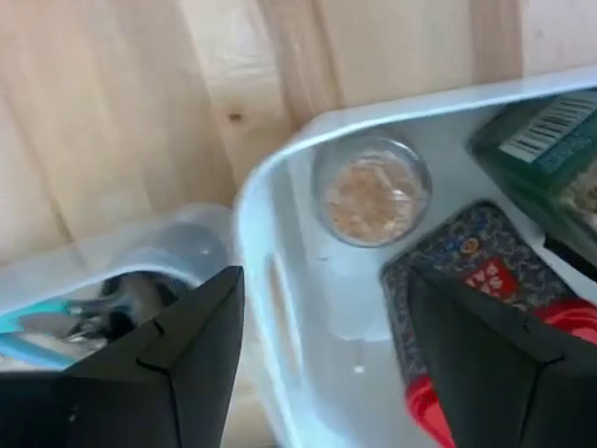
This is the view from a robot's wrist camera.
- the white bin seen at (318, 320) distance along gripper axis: 0.08 m
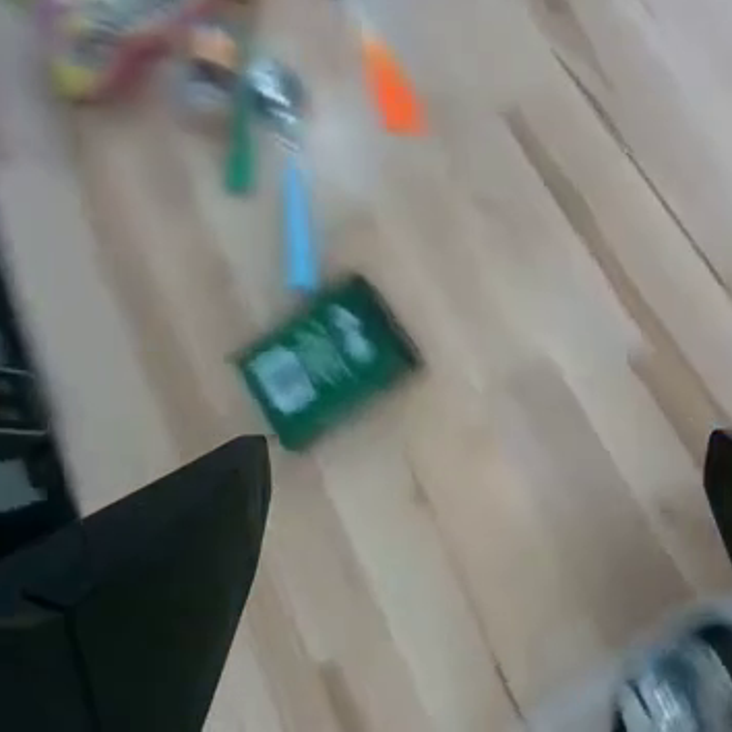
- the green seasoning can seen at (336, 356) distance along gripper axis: 0.22 m
